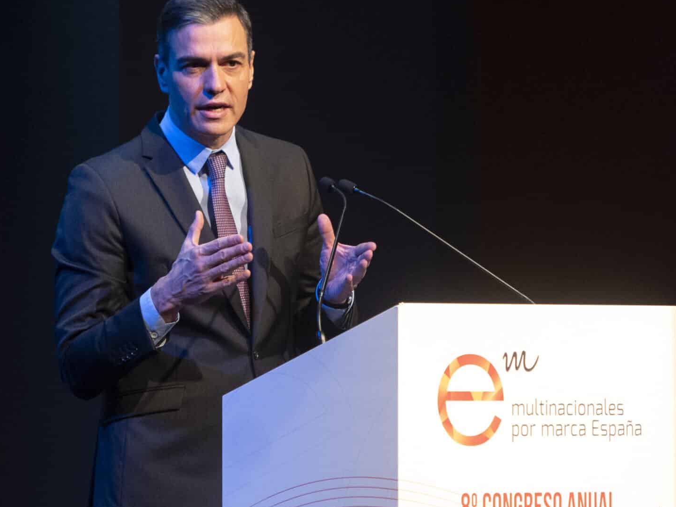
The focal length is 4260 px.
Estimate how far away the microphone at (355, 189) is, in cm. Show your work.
Edge pixels: (336, 182), (534, 302)
Physical size across the view: about 37.9 cm
Size in pixels = sqrt((534 - 336)^2 + (302 - 182)^2) = 232 px
Depth = focal length * physical size / size in pixels = 4260 * 37.9 / 232 = 695.9 cm
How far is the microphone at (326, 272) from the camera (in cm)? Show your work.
Edge pixels: (329, 177), (326, 340)
Physical size across the view: about 26.7 cm
Size in pixels = sqrt((329 - 326)^2 + (340 - 177)^2) = 163 px
Depth = focal length * physical size / size in pixels = 4260 * 26.7 / 163 = 697.8 cm
